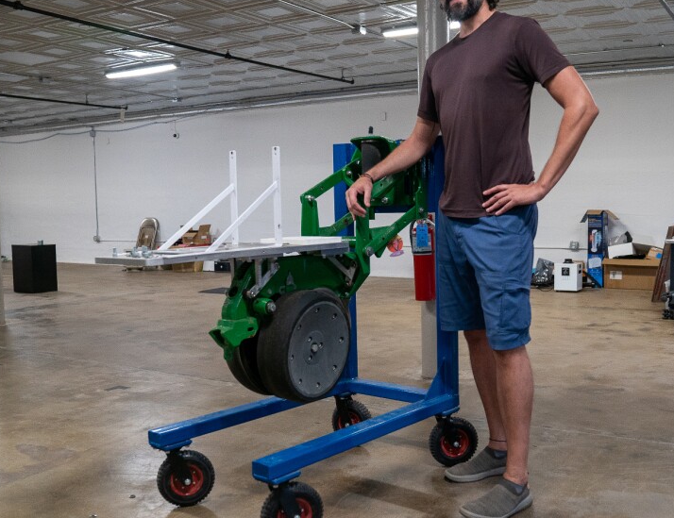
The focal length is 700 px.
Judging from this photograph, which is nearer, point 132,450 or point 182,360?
point 132,450

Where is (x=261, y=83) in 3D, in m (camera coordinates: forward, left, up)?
(10.53, 1.14, 2.64)

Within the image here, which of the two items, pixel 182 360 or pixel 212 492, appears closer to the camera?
pixel 212 492

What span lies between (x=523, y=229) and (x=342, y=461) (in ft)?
4.04

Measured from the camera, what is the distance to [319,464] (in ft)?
8.92

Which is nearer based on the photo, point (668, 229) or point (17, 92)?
point (668, 229)

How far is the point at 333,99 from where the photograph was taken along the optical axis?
10947 mm

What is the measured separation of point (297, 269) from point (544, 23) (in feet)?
19.5

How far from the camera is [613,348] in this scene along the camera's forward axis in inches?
196

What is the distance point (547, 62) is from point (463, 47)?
27 cm

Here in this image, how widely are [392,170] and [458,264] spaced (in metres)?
0.43

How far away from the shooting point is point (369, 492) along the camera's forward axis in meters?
2.43

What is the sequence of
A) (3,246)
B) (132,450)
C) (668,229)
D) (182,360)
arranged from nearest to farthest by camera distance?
(132,450)
(182,360)
(668,229)
(3,246)

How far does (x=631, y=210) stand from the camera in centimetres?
897

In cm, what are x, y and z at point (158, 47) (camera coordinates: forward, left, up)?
(820, 210, 248)

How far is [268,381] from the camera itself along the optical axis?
7.24ft

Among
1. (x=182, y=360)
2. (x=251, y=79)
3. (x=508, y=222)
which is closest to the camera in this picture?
(x=508, y=222)

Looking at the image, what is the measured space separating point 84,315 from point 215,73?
420 centimetres

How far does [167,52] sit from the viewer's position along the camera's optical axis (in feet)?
27.7

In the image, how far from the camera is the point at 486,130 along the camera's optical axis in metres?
2.03

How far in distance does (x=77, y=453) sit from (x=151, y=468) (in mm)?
405

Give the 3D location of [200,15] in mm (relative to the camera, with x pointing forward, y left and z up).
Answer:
(6867, 1339, 2391)

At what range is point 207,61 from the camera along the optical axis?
8930 mm
